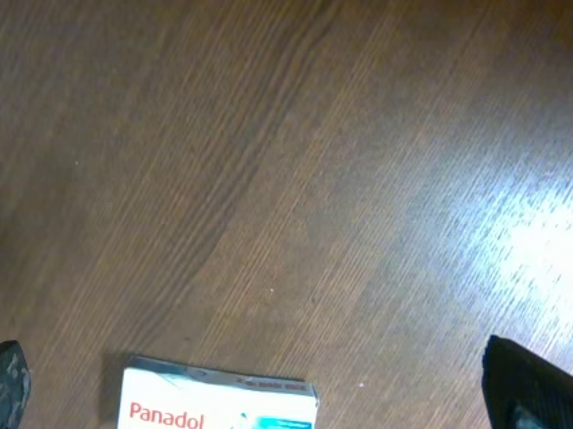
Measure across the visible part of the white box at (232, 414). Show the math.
Physical size ≈ 11.9 cm
Edge pixels: (122, 399), (313, 425)
Size in the image = sqrt((313 - 122)^2 + (425 - 399)^2) = 193 px
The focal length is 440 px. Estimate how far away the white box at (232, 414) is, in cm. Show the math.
Distance from the camera = focal length * physical size / size in the image = 440 * 11.9 / 193 = 27.1 cm
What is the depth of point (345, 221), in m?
0.29
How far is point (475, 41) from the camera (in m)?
0.28
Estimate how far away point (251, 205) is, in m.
0.29
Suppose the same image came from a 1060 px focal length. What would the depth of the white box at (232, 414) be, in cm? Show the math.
Distance from the camera = focal length * physical size / size in the image = 1060 * 11.9 / 193 = 65.4 cm
